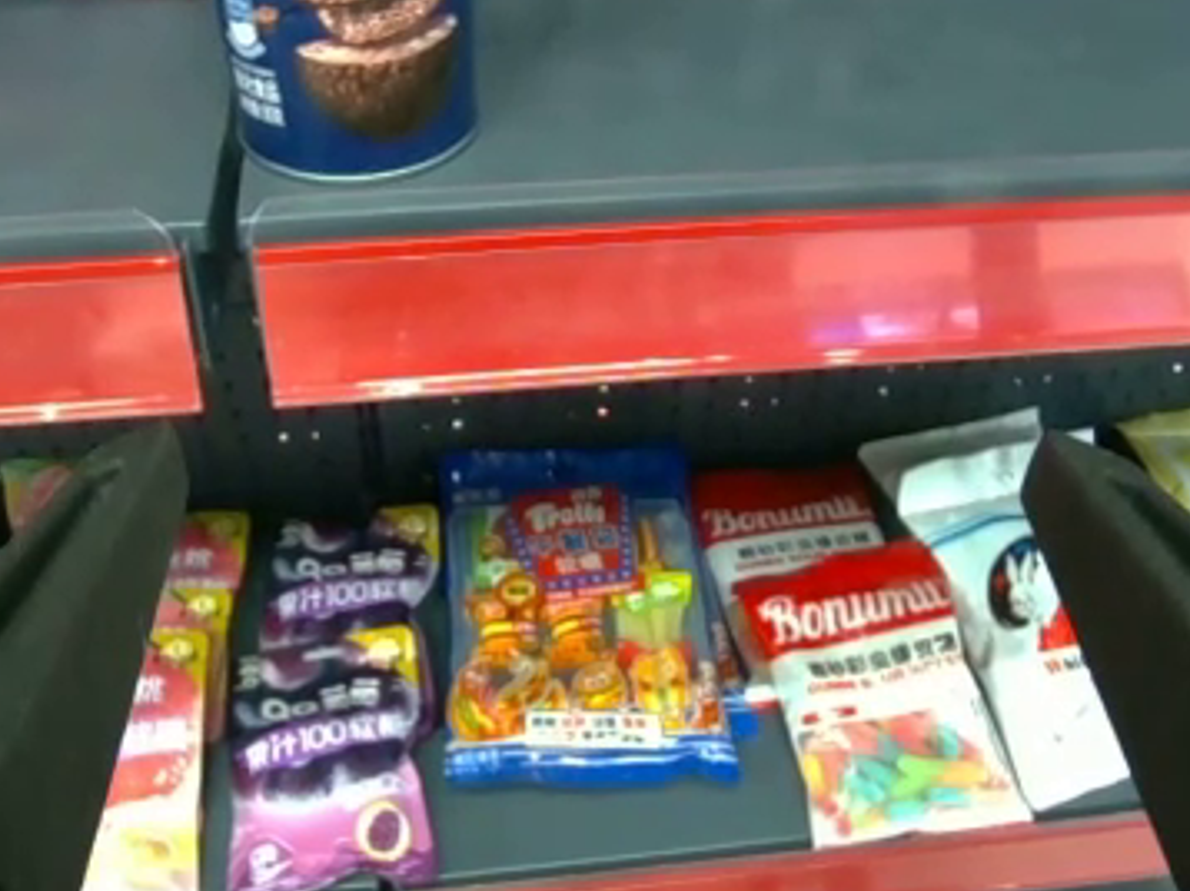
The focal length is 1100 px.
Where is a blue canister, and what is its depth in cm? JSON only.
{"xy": [350, 31], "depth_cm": 25.6}
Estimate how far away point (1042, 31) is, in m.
0.347
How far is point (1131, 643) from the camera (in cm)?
10.5
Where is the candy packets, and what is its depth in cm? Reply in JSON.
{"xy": [583, 630], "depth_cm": 64.8}
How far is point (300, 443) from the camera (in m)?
0.732
